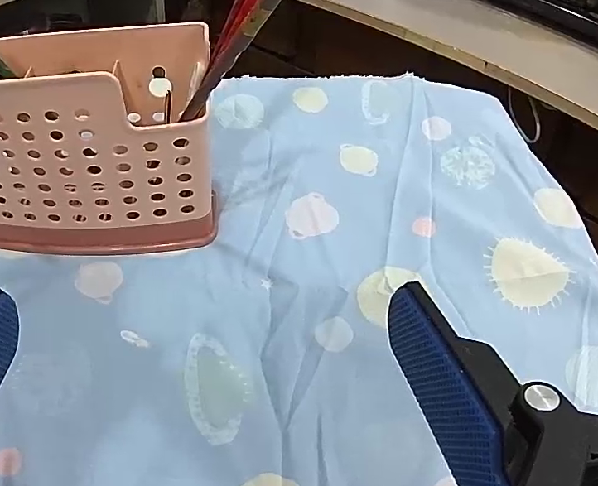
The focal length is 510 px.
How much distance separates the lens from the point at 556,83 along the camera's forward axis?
0.546m

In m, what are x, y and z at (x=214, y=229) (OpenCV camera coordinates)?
(-0.062, -0.010, 0.379)

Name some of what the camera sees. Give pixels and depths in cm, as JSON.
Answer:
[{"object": "light blue patterned cloth", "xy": [286, 388], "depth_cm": 29.7}, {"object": "pink perforated utensil holder", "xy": [79, 152], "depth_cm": 29.1}]

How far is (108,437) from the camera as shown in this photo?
0.865 ft

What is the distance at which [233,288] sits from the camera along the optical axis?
0.345 meters

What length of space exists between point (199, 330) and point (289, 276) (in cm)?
7.3

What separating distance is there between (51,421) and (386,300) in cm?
22.3

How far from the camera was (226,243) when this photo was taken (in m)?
0.371

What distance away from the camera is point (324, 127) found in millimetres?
463

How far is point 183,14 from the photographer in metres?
0.978

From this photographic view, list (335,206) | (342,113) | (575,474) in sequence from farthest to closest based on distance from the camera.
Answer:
(342,113) → (335,206) → (575,474)

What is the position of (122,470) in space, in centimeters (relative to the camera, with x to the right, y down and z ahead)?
(-8.9, 12.9, 25.2)

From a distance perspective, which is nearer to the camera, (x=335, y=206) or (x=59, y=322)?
(x=59, y=322)

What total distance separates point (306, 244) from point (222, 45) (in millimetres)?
153

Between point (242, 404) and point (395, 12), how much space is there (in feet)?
1.855

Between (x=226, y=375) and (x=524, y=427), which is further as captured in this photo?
(x=226, y=375)

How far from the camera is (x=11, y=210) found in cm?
32.3

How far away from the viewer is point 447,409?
0.090m
